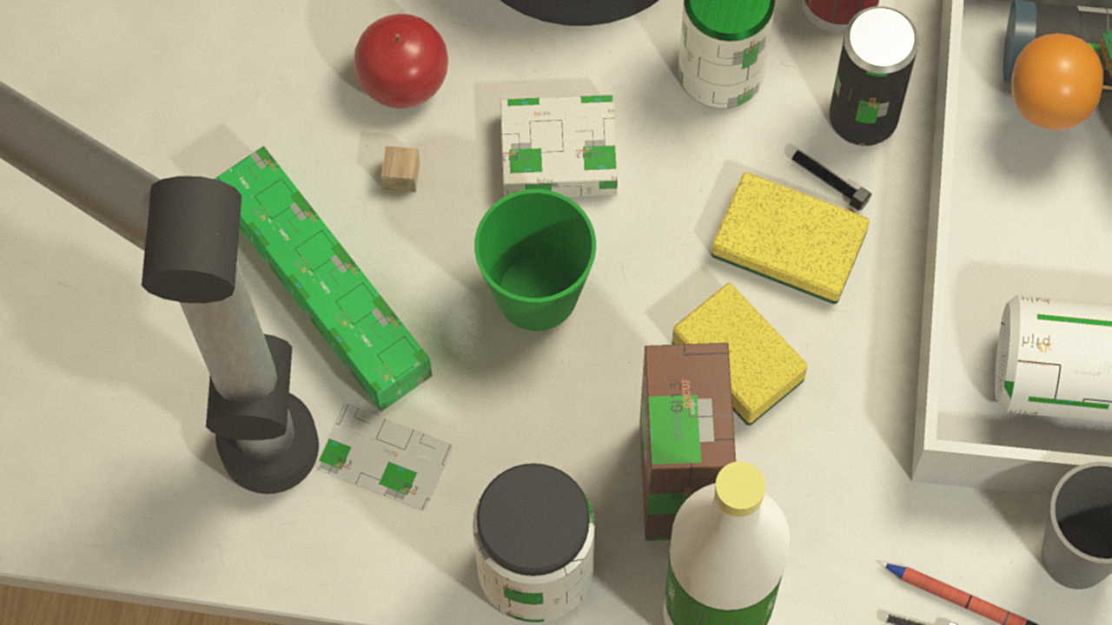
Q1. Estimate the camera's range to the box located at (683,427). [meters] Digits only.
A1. 1.80

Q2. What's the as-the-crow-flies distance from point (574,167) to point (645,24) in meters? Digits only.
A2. 0.15

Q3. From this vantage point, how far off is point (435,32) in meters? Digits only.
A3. 2.04

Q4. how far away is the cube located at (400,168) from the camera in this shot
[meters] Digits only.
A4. 2.03

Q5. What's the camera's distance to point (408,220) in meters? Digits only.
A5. 2.04

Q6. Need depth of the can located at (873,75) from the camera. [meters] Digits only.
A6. 1.94

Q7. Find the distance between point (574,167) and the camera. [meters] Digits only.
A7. 2.02

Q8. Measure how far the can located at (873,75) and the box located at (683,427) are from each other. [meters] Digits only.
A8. 0.32

